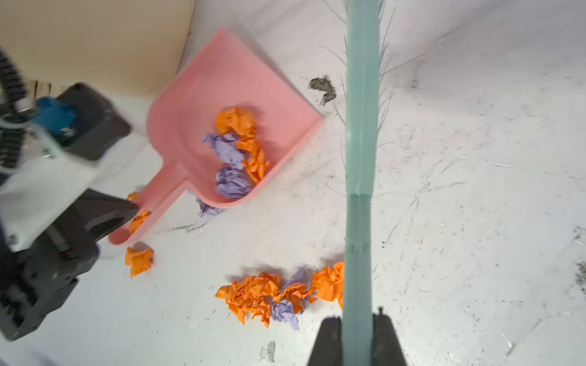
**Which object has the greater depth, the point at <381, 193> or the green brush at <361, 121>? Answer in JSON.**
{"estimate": "point at <381, 193>"}

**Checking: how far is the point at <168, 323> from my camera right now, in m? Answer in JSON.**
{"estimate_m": 0.416}

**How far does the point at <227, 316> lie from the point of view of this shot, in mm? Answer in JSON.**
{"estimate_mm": 369}

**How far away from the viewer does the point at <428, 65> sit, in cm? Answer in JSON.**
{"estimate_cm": 25.2}

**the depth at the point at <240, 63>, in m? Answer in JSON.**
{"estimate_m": 0.350}

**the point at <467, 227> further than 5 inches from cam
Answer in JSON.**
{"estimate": true}

